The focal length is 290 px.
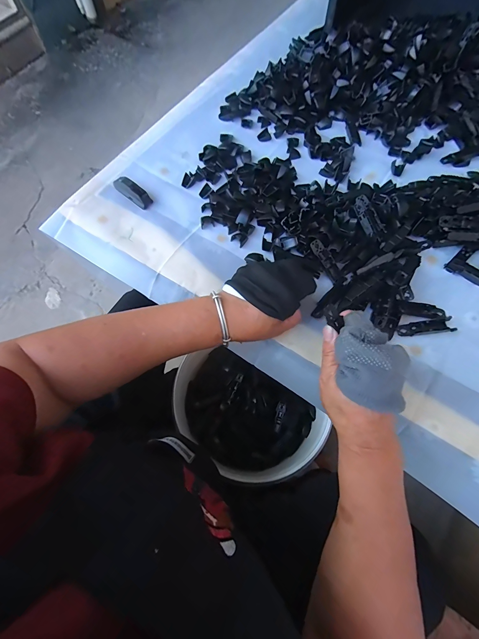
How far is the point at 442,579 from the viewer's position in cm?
60.6

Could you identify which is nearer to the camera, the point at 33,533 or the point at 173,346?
the point at 33,533

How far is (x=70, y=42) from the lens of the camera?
1.349 meters

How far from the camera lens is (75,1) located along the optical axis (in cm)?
127.9

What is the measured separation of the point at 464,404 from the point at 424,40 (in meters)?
0.567

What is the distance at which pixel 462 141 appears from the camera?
481 mm

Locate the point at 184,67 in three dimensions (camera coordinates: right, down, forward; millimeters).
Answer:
(-256, -1160, 1351)

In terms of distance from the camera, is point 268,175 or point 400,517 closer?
point 400,517

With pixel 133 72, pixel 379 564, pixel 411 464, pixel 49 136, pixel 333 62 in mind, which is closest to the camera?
pixel 379 564

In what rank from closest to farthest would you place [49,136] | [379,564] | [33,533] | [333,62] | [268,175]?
[33,533], [379,564], [268,175], [333,62], [49,136]

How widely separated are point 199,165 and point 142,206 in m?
0.119

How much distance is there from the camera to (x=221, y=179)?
475 millimetres

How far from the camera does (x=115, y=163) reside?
49.9 cm

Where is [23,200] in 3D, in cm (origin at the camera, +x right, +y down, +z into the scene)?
(-78.0, -42.7, 105.6)

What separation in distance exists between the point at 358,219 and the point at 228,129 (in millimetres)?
298

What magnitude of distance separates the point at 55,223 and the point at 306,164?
41.1 cm

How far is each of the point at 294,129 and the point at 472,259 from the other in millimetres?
349

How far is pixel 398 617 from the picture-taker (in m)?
0.244

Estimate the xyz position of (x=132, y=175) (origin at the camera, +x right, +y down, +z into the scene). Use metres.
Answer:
(-0.178, -0.239, 0.486)

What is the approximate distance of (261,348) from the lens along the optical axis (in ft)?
1.254

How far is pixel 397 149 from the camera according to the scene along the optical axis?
0.481 metres

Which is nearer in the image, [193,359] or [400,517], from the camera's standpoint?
[400,517]

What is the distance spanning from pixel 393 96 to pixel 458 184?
20.9 cm
